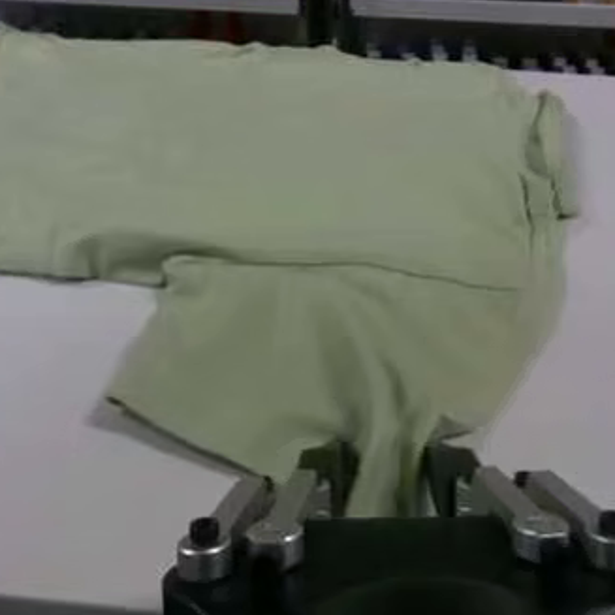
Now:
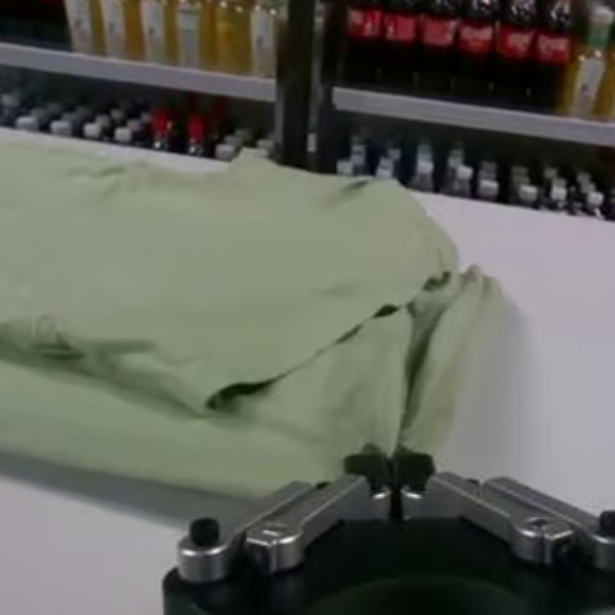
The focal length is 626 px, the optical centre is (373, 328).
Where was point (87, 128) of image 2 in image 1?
hidden
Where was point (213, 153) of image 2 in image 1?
hidden
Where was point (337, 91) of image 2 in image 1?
out of view
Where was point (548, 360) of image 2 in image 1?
out of view
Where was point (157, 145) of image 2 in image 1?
hidden
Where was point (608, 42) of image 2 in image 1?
out of view
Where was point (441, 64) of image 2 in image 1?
out of view
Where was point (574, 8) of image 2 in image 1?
out of view
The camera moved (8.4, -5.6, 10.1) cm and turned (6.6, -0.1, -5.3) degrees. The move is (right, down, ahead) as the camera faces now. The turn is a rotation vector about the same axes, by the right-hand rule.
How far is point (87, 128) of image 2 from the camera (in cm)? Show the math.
Same point in image 1: hidden, so can't triangulate
Estimated depth ≈ 129.4 cm
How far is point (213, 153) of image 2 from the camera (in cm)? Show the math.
Same point in image 1: hidden, so can't triangulate
Estimated depth ≈ 130.5 cm
